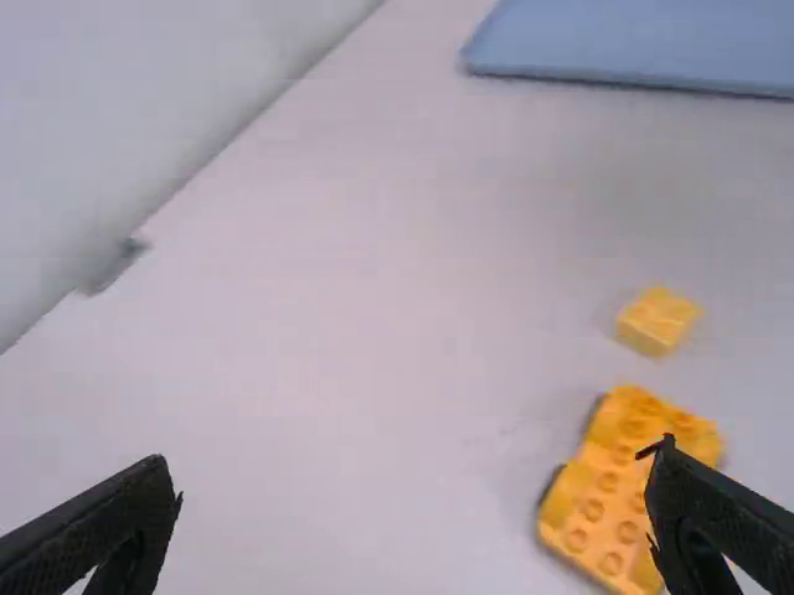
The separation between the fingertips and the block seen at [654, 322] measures 23.6 centimetres.
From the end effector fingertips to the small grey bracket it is 43.3 centimetres.
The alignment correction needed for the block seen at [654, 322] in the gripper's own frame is 14.3 centimetres right and 6.2 centimetres down.
